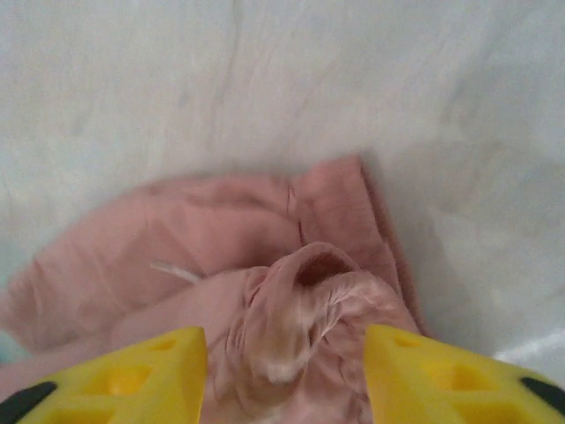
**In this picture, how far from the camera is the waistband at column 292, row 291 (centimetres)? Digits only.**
14

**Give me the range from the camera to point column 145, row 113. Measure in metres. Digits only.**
0.24

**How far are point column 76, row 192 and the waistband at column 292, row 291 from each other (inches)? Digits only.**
10

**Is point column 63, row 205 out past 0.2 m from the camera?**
yes

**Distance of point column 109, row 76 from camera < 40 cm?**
yes

